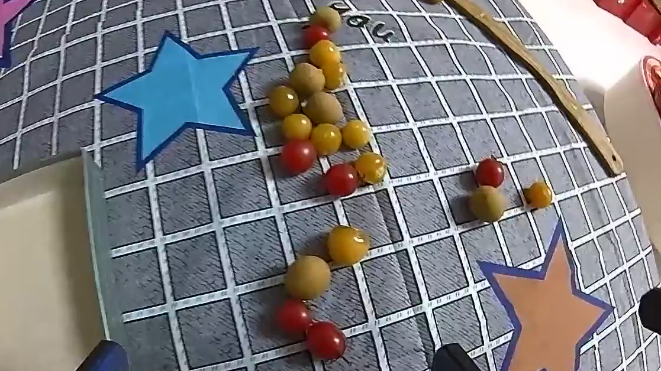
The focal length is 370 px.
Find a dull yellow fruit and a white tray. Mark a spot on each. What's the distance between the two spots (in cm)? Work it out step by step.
Dull yellow fruit: at (308, 274), depth ≈ 20.4 cm
White tray: at (2, 298), depth ≈ 21.2 cm
Difference in the image plane ≈ 22.3 cm
Depth difference = 21.2 - 20.4 = 0.8 cm
Total distance = √(difference in the image plane² + depth difference²) = √(22.3² + 0.8²) = 22.3 cm
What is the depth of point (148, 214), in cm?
23.4
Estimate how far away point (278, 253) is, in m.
0.225
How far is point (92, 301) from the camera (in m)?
0.213
